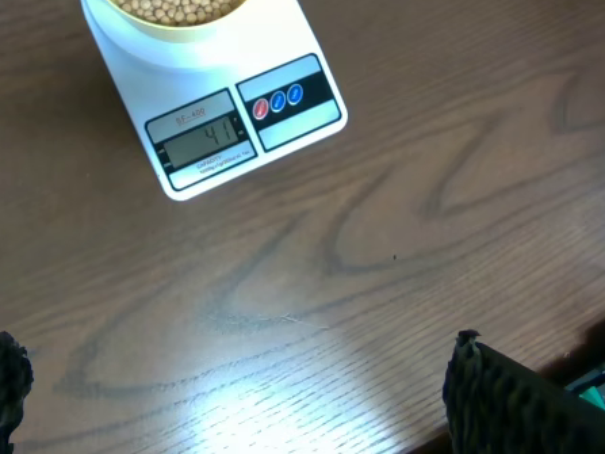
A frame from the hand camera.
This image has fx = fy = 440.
Query: State the distance between the gripper fingertips and the scale seen at (x=230, y=95). (in m) A rough figure will do. Return JSON.
Result: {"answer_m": 0.26}
Query: State the distance between the gripper fingertips and the bowl seen at (x=167, y=33). (in m) A rough figure will do. Return JSON.
Result: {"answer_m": 0.23}
Query: State the distance between the gripper fingertips and the display seen at (x=213, y=136). (in m) A rough figure will do. Return JSON.
Result: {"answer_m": 0.24}
